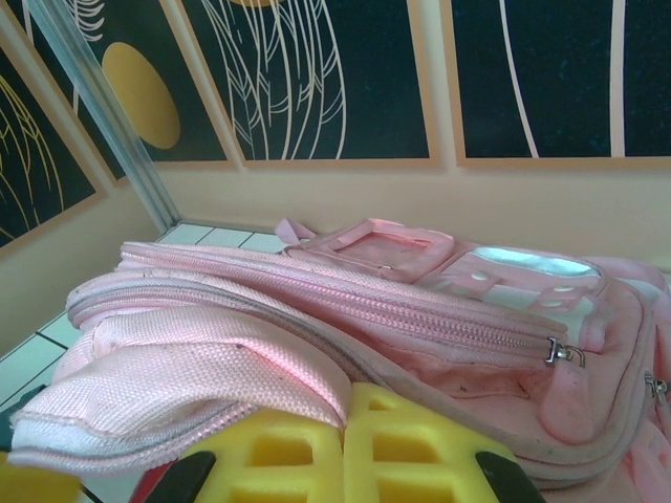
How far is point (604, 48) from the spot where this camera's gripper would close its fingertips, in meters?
0.394

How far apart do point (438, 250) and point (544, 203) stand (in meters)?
0.165

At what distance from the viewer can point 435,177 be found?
0.499 meters

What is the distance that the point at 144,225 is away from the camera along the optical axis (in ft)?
2.740

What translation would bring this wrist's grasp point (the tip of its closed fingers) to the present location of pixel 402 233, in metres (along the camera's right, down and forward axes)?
(0.065, -0.057, 0.323)

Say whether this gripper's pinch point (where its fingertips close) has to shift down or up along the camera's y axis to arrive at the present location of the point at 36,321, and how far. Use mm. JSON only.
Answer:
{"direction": "down", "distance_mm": 69}

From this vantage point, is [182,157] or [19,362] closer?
[19,362]

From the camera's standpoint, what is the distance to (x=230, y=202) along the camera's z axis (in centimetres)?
74.7

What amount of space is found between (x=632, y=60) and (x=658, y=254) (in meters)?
0.196

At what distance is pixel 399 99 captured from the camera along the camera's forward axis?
0.462 meters

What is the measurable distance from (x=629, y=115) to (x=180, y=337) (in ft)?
1.400

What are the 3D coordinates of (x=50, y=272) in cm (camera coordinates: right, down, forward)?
(-48.4, 2.9, 69.9)

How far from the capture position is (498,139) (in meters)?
0.434

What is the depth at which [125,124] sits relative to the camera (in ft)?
2.479

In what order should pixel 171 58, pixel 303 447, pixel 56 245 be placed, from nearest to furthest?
pixel 303 447 < pixel 171 58 < pixel 56 245

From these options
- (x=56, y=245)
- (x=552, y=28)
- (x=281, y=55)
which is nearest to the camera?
(x=552, y=28)

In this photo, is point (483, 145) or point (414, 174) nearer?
point (483, 145)

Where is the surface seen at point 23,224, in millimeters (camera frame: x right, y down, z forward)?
(-504, -51, 664)

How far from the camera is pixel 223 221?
784 millimetres

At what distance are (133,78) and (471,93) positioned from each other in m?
0.549

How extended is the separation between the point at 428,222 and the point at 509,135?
155 mm

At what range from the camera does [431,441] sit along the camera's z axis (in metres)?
0.069

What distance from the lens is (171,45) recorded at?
0.589 meters

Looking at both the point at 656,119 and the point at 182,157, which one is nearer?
the point at 656,119

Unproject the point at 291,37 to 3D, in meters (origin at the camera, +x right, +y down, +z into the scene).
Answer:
(-0.051, -0.257, 0.484)

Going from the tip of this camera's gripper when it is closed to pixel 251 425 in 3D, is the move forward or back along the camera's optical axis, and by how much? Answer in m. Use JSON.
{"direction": "back", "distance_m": 0.021}

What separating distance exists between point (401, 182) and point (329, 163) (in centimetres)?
10.7
